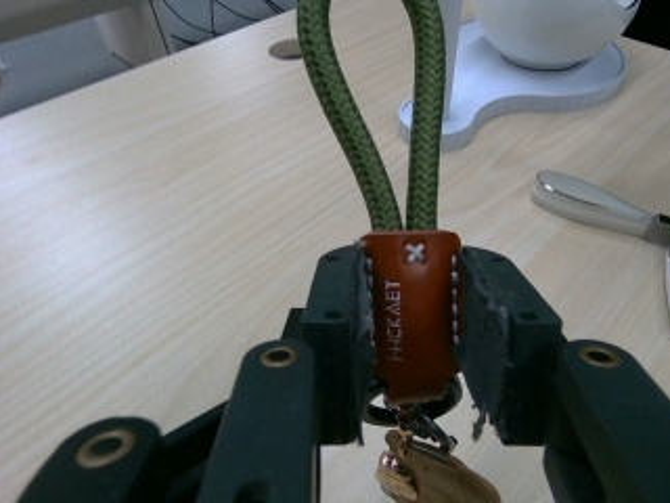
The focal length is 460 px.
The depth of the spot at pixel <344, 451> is 19.6cm.
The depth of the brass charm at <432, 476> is 9.5cm.
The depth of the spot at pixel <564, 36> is 33.5cm.
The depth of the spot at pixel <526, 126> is 34.7cm.
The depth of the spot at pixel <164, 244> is 28.8cm.
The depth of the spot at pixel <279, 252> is 27.7cm.
